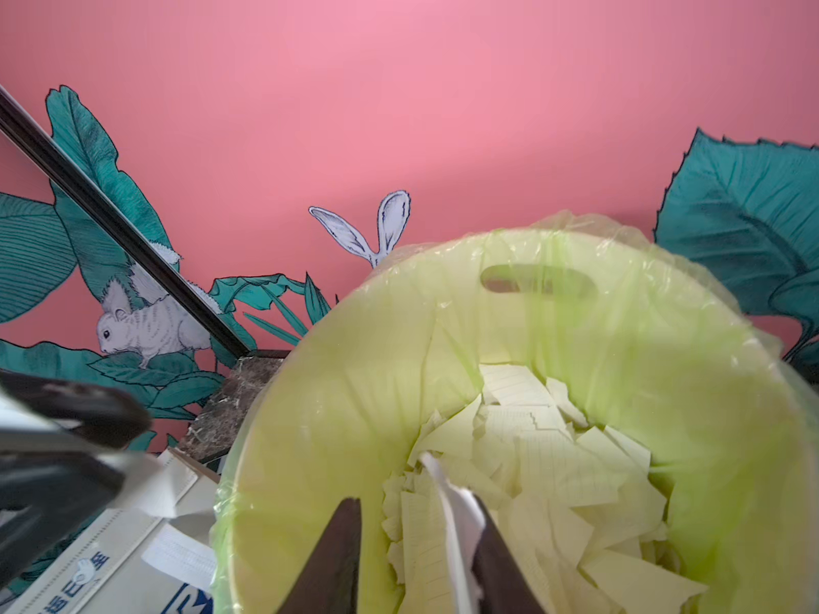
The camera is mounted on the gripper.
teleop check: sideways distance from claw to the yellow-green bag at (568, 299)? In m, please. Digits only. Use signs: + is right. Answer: 0.118
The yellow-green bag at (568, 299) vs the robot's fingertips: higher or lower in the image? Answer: higher
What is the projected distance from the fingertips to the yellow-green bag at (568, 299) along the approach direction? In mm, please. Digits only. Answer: 168
